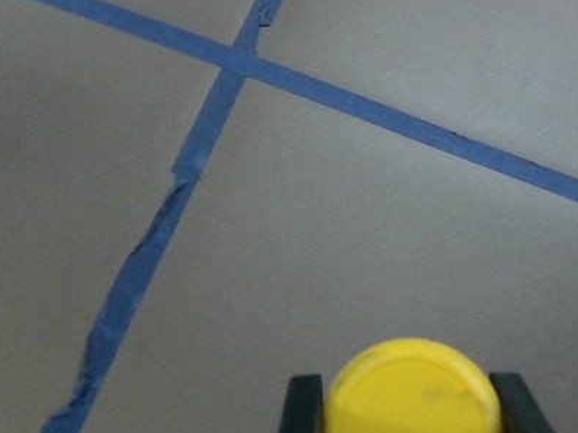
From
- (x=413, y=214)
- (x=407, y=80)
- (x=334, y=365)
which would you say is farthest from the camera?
(x=407, y=80)

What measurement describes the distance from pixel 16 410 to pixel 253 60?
0.143 metres

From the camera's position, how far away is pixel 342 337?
22.6 centimetres

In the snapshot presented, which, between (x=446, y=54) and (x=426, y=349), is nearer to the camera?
(x=426, y=349)

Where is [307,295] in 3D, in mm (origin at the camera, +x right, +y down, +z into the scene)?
(6, 27, 230)

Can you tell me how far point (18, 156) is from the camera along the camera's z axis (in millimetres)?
231

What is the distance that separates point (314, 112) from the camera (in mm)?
255

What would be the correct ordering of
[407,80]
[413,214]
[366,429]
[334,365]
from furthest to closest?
[407,80], [413,214], [334,365], [366,429]

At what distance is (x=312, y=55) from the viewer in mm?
264

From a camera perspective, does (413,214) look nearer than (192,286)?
No

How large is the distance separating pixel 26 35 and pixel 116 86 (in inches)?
1.43

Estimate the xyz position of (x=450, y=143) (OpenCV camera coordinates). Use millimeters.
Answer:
(64, -29, 260)

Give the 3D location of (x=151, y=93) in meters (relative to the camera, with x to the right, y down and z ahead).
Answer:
(-0.049, -0.044, 0.247)

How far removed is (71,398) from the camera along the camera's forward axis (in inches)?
8.21

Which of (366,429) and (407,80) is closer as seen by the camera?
(366,429)

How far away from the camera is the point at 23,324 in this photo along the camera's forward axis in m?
0.213

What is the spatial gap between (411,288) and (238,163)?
0.248 ft

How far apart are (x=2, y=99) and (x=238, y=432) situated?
0.444 feet

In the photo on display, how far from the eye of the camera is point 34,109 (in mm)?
237

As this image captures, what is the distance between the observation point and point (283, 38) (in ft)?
0.868

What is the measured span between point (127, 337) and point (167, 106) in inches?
3.24

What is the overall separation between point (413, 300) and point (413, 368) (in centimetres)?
9.0

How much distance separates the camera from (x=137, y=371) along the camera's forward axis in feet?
0.701
